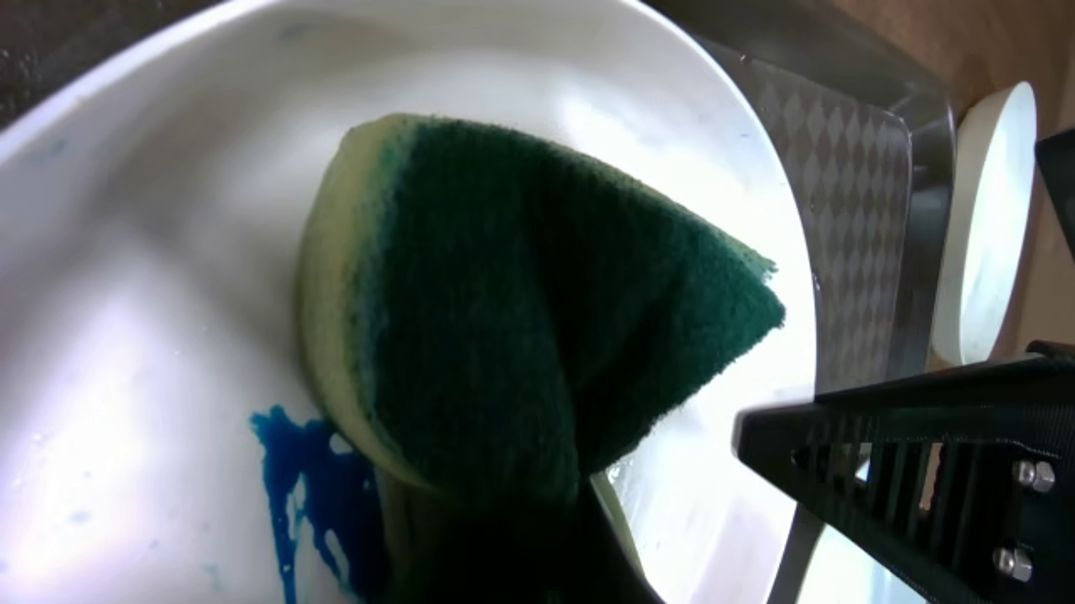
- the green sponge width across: 6.3 centimeters
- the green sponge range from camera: 7.8 centimeters
